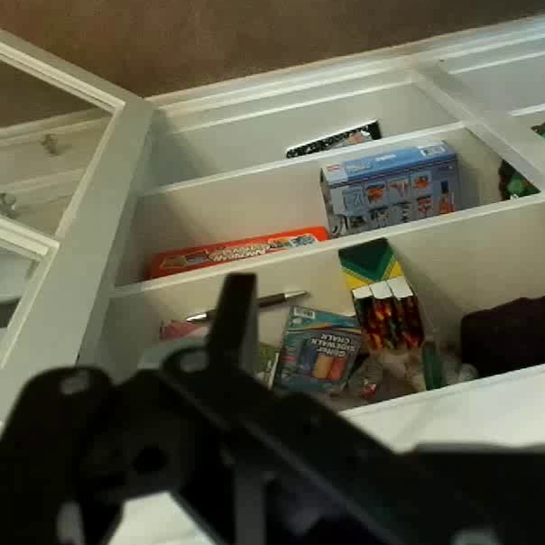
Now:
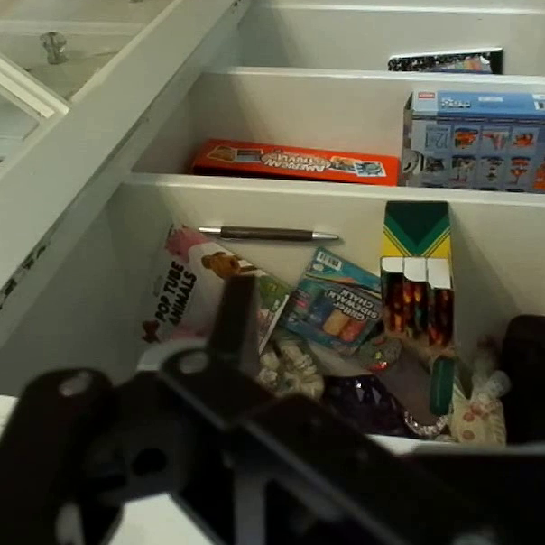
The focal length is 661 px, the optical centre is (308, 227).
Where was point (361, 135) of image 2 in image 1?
[287, 216]
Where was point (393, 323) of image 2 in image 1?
[374, 342]
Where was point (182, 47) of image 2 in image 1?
[122, 178]
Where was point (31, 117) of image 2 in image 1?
[27, 258]
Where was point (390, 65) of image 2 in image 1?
[288, 156]
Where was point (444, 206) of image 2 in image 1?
[383, 240]
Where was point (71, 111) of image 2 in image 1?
[61, 244]
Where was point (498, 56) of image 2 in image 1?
[375, 126]
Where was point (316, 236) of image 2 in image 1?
[287, 296]
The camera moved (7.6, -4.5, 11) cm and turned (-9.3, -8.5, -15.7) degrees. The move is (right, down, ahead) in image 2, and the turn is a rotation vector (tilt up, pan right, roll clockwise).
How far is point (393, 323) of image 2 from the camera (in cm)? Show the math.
Match in image 1: (374, 342)
Lens distortion: small
With the camera's turn undone = (374, 342) rotated by (9.3, 8.5, 15.7) degrees = (453, 263)
Disparity in x = 453 - 393 = 60 px
Pixels from centre = 453 - 308 = 145 px
Depth = (focal length * move right - pixels from centre * move ahead) / disparity = (661 * 7.6 - 145 * 11) / 60 = (5023.6 - 1595) / 60 = 3428.6 / 60 = 57.1 cm
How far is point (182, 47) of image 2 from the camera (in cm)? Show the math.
Match in image 1: (122, 178)
Lens distortion: small
With the camera's turn undone = (122, 178) rotated by (9.3, 8.5, 15.7) degrees = (254, 36)
Disparity in x = 254 - 182 = 72 px
Pixels from centre = 254 - 308 = -54 px
Depth = (focal length * move right - pixels from centre * move ahead) / disparity = (661 * 7.6 - (-54) * 11) / 72 = (5023.6 - (-594)) / 72 = 5617.6 / 72 = 78.0 cm
